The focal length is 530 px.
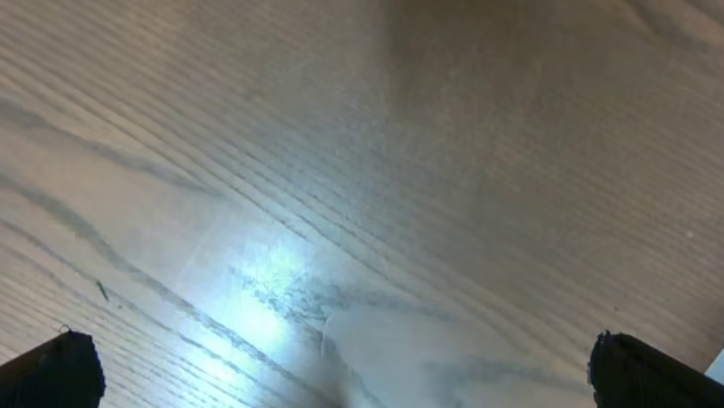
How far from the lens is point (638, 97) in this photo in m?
0.277

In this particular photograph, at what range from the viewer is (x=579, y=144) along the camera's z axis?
28.2 centimetres

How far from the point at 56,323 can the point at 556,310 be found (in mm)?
292

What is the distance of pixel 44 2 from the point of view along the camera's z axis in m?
0.280

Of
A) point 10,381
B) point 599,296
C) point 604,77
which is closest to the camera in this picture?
point 10,381

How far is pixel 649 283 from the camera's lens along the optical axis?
29.4 cm

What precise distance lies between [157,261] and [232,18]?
0.144 metres

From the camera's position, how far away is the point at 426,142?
28.5 centimetres

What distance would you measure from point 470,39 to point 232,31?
5.00 inches

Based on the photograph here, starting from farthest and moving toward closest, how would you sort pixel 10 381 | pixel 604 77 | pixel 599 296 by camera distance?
pixel 599 296 > pixel 604 77 > pixel 10 381

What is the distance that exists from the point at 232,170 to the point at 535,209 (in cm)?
16.7

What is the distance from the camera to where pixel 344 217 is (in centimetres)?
29.4

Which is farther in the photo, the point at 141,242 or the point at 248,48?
the point at 141,242

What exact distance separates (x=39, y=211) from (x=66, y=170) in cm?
3.0

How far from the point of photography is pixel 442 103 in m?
0.282

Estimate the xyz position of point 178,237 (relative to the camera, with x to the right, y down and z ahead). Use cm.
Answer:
(-10.5, 1.9, 30.0)

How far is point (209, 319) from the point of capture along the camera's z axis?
0.308m

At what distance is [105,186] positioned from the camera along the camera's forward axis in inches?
11.69

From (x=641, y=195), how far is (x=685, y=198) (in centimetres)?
2.3

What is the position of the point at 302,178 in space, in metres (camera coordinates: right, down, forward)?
(-0.033, -0.014, 0.292)

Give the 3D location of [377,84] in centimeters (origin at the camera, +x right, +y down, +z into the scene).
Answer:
(0.8, -6.4, 28.1)
